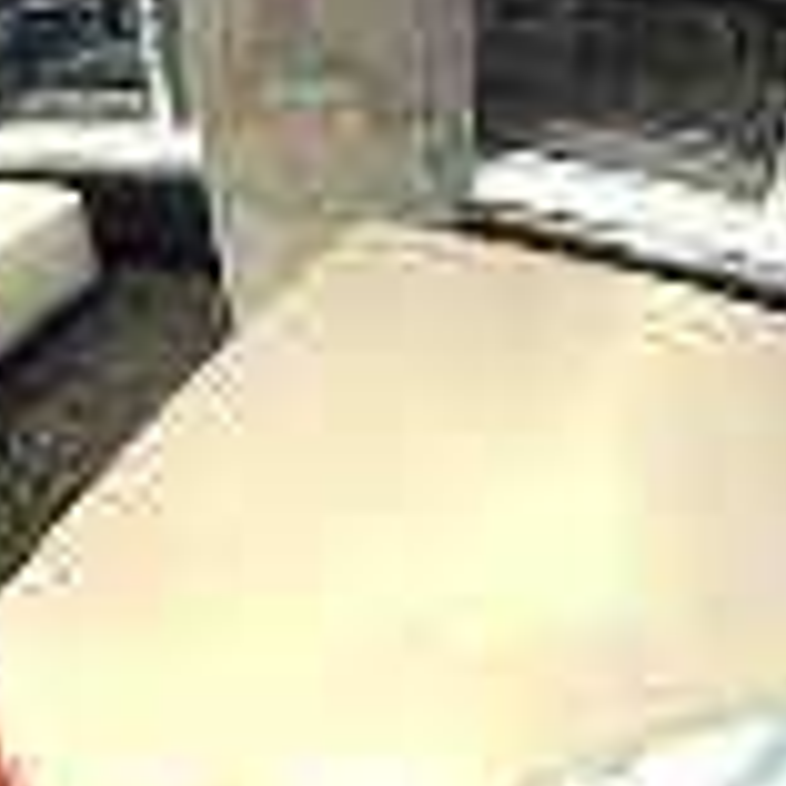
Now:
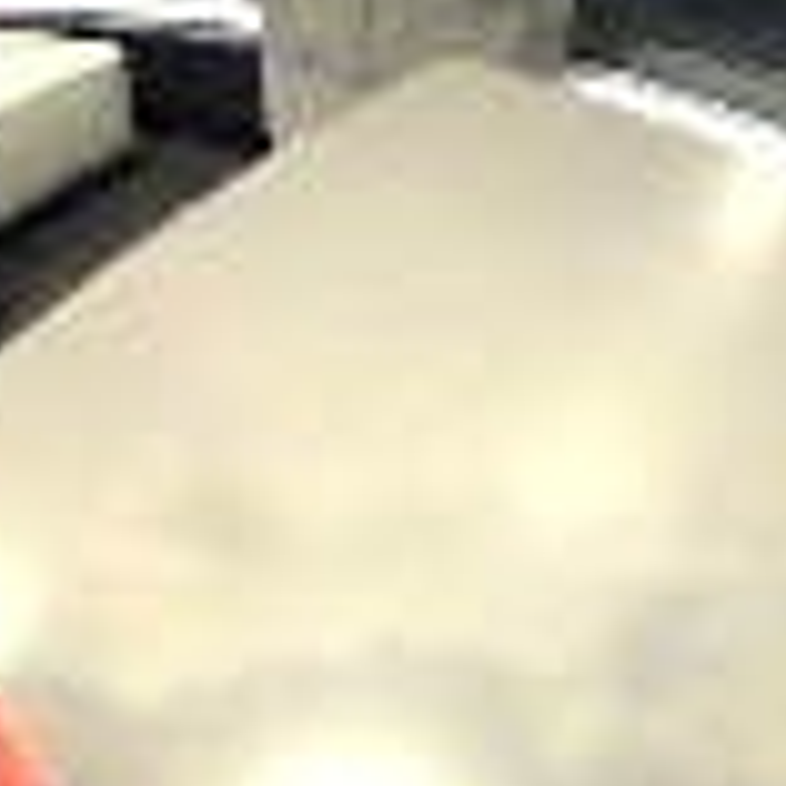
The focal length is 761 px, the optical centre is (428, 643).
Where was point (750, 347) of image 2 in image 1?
[592, 437]
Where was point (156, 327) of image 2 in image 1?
[179, 484]
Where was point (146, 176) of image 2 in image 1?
[112, 304]
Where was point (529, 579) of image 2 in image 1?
[440, 621]
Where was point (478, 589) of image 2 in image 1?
[409, 632]
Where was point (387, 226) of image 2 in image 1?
[328, 386]
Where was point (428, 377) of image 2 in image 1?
[366, 498]
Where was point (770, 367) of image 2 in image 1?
[606, 449]
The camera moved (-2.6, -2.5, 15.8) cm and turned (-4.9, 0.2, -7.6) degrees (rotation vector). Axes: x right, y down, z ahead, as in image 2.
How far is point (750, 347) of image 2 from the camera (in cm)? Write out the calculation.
Match in image 1: (592, 437)
Lens distortion: too large to triangulate
Estimated depth: about 34.4 cm
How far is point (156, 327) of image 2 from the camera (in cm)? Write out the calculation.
Match in image 1: (179, 484)
Lens distortion: too large to triangulate
Estimated depth: about 32.0 cm
